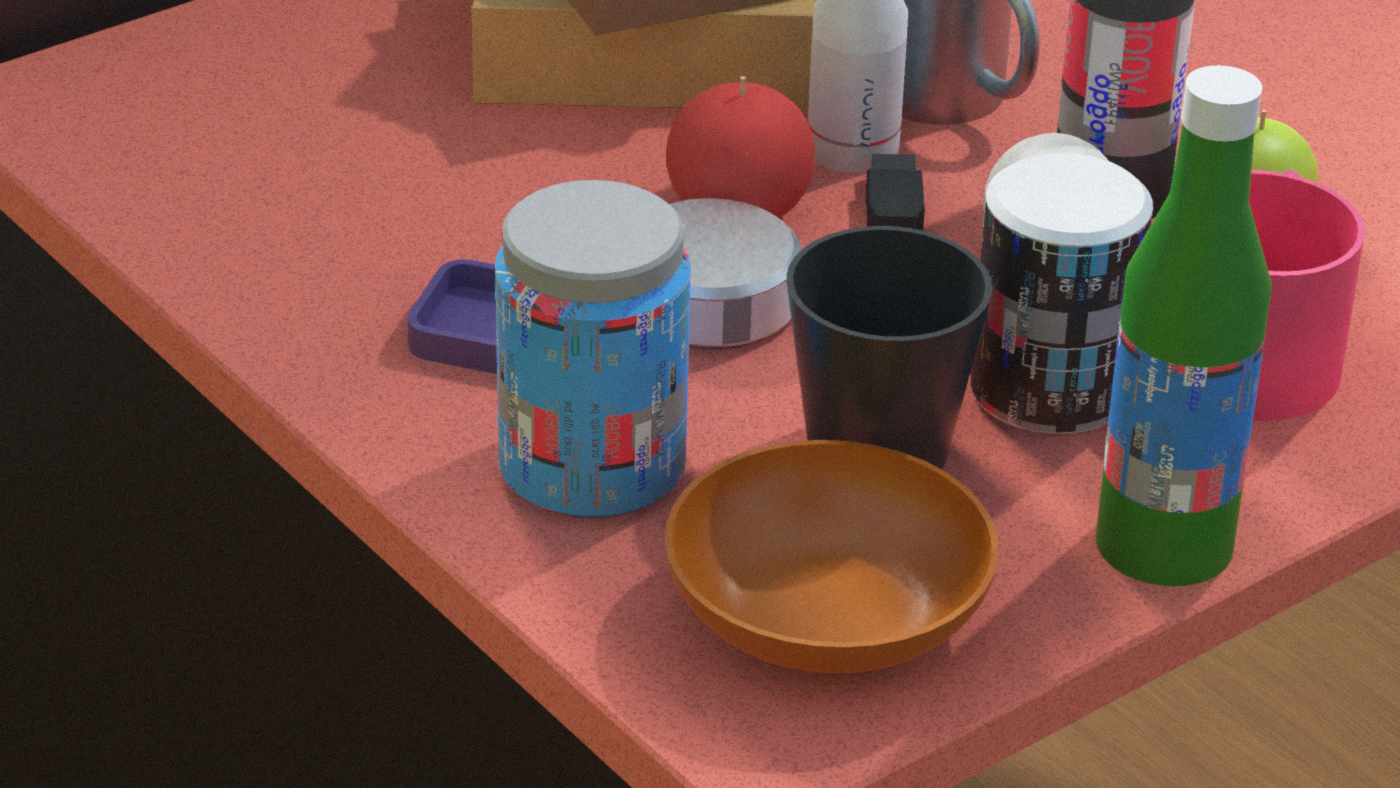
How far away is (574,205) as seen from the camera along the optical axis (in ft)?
4.751

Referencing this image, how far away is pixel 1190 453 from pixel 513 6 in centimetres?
49.3

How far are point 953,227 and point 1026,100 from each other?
13.3cm

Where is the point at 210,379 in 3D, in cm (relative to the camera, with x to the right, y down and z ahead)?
(-22.9, -0.7, 158.5)

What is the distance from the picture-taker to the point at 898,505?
146.2 cm

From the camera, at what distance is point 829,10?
1.676 meters

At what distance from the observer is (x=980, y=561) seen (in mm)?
1420

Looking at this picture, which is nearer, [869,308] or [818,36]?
[869,308]

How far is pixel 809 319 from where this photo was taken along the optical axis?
1453 millimetres

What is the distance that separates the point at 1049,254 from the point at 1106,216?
1.25 inches

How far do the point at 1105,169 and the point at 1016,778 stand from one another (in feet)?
3.834

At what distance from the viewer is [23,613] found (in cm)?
201.2

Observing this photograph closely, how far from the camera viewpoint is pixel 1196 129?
134.1 centimetres

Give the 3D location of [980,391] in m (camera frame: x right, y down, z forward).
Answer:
(0.128, -0.001, 1.547)

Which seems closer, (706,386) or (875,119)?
(706,386)

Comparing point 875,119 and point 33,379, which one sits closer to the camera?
point 875,119

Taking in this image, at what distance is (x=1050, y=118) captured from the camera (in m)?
1.766
